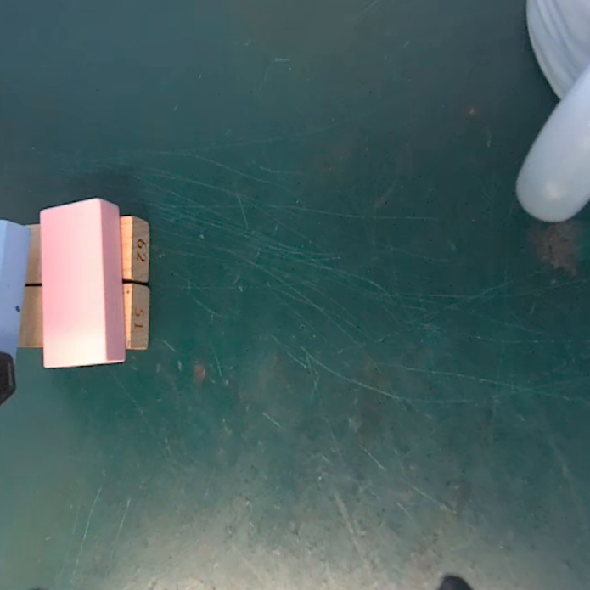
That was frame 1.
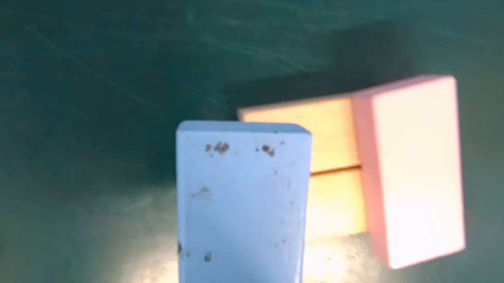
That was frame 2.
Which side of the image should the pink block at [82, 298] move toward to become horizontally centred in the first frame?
Right.
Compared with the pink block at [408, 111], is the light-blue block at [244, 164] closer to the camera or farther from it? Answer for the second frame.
Closer.
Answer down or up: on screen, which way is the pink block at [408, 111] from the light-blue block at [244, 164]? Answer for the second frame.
Up.
